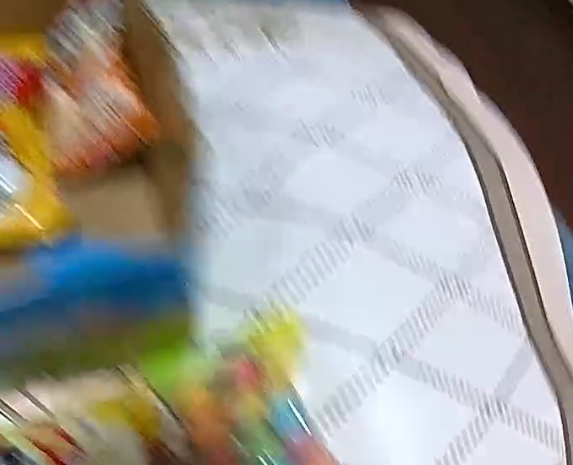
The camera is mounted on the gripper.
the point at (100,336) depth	19.6 centimetres.
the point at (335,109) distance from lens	33.2 centimetres.
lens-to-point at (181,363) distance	24.7 centimetres.
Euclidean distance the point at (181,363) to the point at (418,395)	12.1 centimetres.
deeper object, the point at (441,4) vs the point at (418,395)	The point at (441,4).
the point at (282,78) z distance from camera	34.2 centimetres.
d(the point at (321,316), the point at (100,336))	11.3 centimetres.
